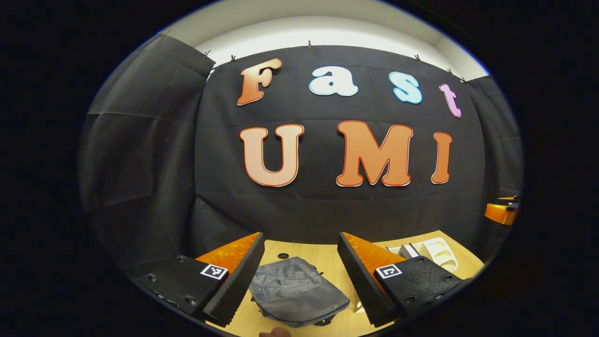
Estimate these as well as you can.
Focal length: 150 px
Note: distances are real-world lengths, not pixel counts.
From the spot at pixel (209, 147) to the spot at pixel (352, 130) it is 736 mm.
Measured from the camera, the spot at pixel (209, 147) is 716 mm away.
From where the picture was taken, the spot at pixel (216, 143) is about 706 mm away.
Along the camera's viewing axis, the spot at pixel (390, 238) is 617 mm out.
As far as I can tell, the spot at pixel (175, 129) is 584 mm from the camera.
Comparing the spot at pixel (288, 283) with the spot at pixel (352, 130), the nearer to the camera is the spot at pixel (288, 283).
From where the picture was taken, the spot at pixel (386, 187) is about 577 mm away.
